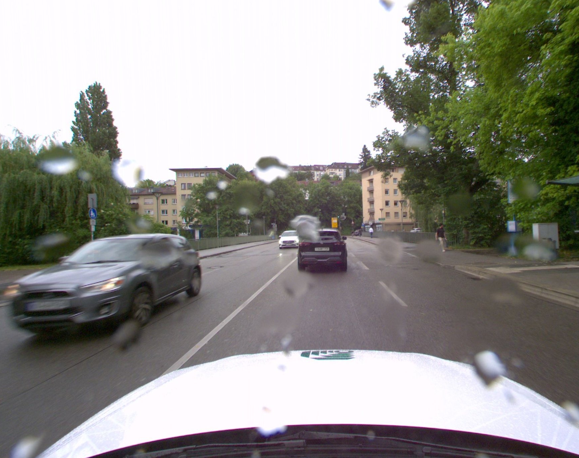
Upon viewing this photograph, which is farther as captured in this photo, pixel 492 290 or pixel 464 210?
pixel 464 210

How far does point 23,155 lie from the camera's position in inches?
843

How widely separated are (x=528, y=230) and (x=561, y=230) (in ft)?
7.47

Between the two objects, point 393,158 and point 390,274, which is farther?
point 393,158

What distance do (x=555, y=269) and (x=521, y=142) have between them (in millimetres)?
7356

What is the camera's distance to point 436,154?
21.3 meters

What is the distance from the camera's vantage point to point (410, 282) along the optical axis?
8.89 m

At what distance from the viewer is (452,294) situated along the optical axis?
700 cm

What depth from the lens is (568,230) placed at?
11504 millimetres

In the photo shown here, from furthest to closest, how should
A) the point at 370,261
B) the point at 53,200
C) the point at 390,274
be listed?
the point at 53,200 > the point at 370,261 > the point at 390,274

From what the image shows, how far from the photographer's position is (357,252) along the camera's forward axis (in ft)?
68.4

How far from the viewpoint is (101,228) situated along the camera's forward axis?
69.4 ft

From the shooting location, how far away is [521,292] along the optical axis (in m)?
6.83

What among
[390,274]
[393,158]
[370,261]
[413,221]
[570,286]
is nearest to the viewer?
[570,286]

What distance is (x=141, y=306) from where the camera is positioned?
19.3 ft

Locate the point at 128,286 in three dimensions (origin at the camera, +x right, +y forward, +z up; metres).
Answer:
(-2.63, 5.70, -0.94)

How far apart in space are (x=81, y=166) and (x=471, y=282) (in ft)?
78.6

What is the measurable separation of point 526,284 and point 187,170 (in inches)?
3271

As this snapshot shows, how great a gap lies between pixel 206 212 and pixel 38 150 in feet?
165

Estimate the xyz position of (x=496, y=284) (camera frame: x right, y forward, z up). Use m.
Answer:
(5.51, 8.05, -1.46)

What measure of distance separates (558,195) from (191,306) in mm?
13653

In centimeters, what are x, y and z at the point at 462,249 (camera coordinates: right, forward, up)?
(1039, 1834, -125)

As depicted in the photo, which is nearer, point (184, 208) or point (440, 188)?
point (440, 188)
